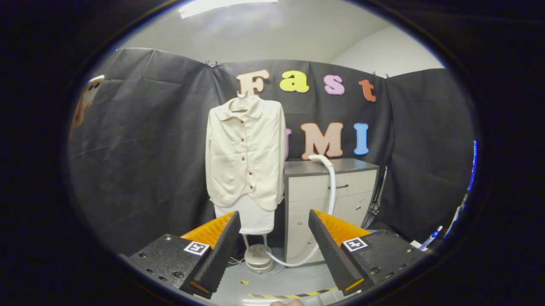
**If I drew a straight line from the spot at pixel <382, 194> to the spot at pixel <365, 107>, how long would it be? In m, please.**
roughly 1.074 meters

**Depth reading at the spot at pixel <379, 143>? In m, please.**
roughly 1.000 meters

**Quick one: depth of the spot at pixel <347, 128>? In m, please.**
roughly 1.007 meters

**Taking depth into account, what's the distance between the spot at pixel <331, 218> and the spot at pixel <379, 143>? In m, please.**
roughly 1.262 meters

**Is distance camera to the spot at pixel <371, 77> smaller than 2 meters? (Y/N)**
Y

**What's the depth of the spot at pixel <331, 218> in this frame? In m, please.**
roughly 0.122 meters

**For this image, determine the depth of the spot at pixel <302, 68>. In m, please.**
roughly 0.891 meters

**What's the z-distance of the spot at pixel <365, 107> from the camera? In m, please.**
roughly 0.969 meters

